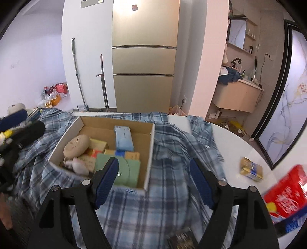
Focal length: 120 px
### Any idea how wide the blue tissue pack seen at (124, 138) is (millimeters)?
42mm

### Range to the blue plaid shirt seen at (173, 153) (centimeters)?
29.0cm

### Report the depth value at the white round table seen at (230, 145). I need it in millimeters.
330mm

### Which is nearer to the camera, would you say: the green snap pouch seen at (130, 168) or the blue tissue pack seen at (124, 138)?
the green snap pouch

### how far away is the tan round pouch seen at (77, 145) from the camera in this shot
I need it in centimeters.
23.5cm

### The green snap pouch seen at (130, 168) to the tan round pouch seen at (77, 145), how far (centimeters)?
14.1cm

